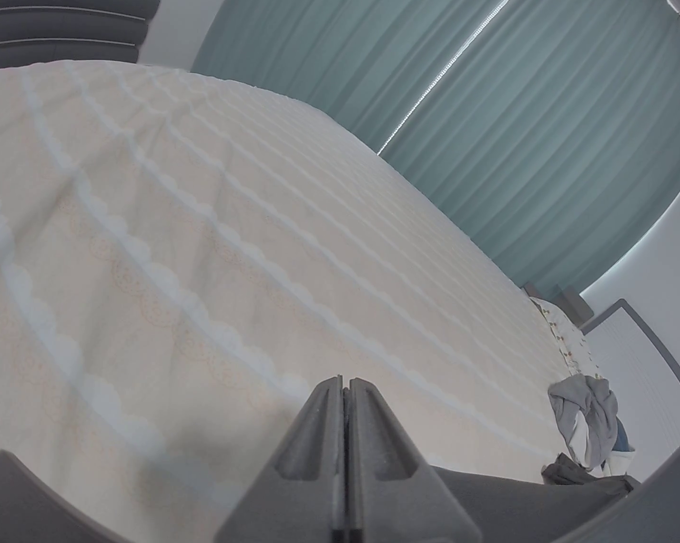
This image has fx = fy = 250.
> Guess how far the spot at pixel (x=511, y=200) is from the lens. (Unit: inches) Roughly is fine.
50 inches
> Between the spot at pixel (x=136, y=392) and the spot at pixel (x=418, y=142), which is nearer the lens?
the spot at pixel (x=136, y=392)
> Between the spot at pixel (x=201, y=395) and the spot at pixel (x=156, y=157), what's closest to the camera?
the spot at pixel (x=201, y=395)
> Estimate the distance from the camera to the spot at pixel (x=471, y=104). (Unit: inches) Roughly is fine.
43 inches
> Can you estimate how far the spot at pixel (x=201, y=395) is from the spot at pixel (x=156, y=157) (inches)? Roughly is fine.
9 inches
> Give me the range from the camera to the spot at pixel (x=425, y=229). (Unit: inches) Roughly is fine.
24 inches
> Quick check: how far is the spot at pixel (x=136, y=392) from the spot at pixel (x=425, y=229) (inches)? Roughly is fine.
25 inches
